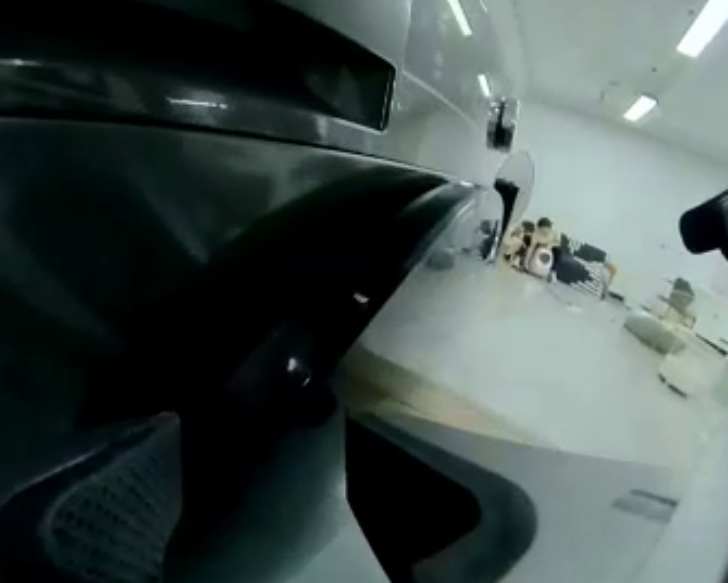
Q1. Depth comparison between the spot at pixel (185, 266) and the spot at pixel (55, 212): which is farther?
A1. The spot at pixel (185, 266).

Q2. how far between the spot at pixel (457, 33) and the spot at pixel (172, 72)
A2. 17.6 centimetres.

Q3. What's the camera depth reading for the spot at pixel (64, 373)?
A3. 6.9 centimetres.

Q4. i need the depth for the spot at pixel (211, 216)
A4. 8.9 centimetres.

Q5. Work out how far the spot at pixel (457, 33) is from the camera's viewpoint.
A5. 16.4 centimetres.

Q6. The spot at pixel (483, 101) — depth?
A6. 25.0 centimetres.

